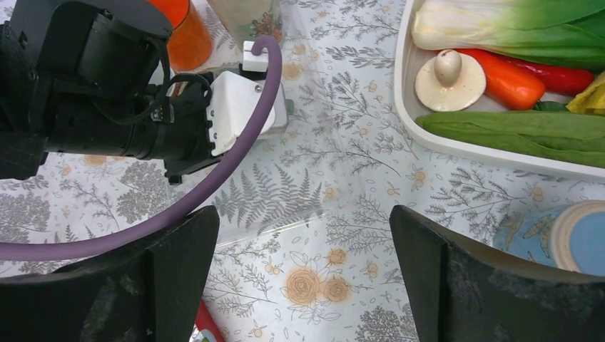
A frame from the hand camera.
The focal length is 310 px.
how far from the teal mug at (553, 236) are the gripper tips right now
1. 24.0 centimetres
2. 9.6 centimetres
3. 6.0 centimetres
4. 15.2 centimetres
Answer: 1.
